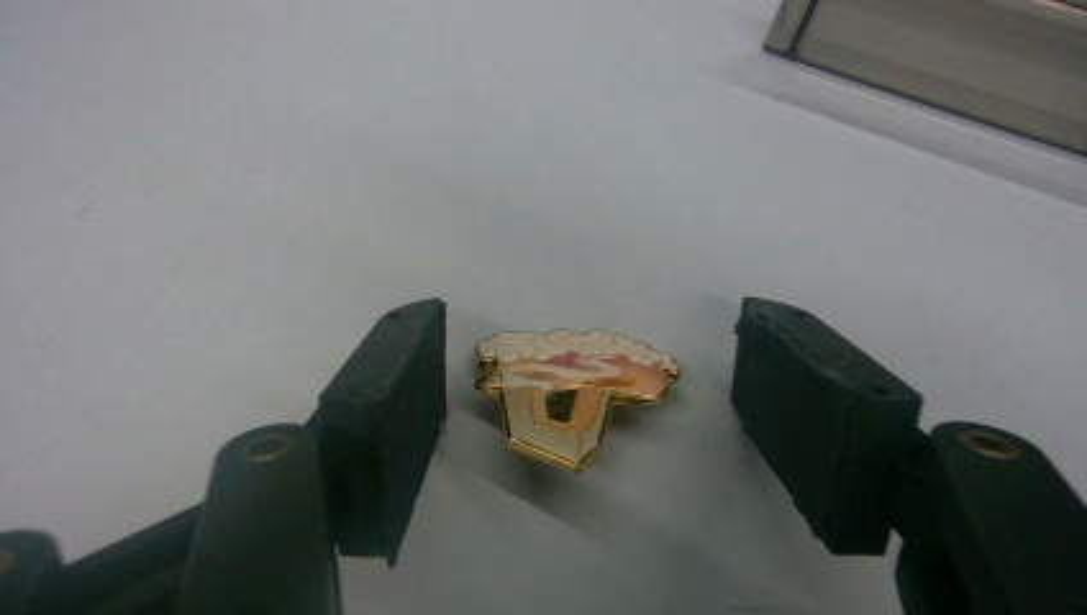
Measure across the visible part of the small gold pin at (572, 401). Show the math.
Physical size ≈ 2.8 cm
Edge pixels: (501, 401), (660, 401)
Size in the image = 660 − 501 = 159 px
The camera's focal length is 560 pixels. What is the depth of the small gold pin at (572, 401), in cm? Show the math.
Distance = focal length × physical size / size in the image = 560 × 2.8 / 159 = 9.9 cm
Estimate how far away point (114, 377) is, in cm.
11.2
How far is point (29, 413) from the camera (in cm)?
10.9
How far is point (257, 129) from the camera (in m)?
0.137
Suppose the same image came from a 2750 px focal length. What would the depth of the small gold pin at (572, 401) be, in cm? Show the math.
Distance = focal length × physical size / size in the image = 2750 × 2.8 / 159 = 48.4 cm
